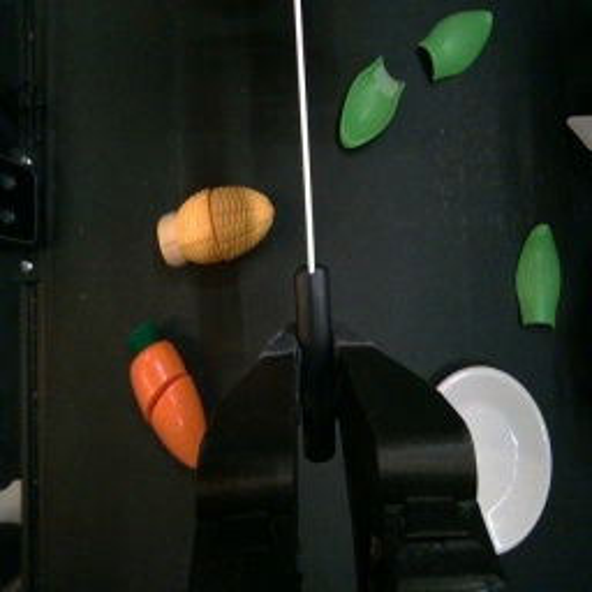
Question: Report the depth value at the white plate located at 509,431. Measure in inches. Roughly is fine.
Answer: 10 in

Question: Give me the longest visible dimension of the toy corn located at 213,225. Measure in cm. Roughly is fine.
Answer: 8 cm

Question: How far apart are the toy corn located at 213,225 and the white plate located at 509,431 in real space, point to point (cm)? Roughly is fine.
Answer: 23 cm

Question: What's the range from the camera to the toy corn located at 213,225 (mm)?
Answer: 232 mm

